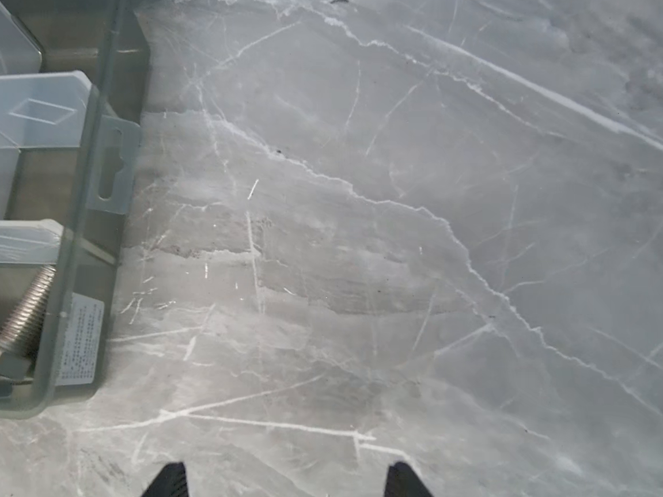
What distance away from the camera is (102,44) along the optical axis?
17.2 cm

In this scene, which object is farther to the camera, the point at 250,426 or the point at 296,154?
the point at 296,154

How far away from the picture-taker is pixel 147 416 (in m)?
0.171

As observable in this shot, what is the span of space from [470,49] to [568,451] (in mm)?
195

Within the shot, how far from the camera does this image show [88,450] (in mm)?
166

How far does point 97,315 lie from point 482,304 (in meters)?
0.179

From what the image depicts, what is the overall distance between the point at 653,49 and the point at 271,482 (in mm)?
285

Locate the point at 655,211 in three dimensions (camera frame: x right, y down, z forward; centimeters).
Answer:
(15.2, -1.6, 20.6)

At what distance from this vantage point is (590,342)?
188 millimetres

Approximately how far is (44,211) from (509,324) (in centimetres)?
24.6

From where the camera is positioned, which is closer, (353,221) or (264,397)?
(264,397)

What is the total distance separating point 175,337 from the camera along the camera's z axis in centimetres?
18.2

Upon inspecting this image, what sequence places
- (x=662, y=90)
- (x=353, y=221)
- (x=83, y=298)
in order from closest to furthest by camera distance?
(x=83, y=298) < (x=353, y=221) < (x=662, y=90)

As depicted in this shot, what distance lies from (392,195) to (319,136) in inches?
1.97

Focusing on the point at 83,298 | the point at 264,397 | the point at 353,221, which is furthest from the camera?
the point at 353,221

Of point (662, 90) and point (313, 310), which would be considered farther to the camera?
point (662, 90)

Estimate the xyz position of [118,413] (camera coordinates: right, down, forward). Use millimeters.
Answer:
(-102, 74, 171)

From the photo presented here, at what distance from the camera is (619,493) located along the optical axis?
6.71 inches

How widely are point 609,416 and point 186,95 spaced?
0.257 metres

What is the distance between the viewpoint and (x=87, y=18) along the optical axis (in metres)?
0.208

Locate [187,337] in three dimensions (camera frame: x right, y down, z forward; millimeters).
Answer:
(-72, 41, 183)

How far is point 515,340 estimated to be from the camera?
187 mm

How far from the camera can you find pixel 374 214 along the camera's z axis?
7.99 inches
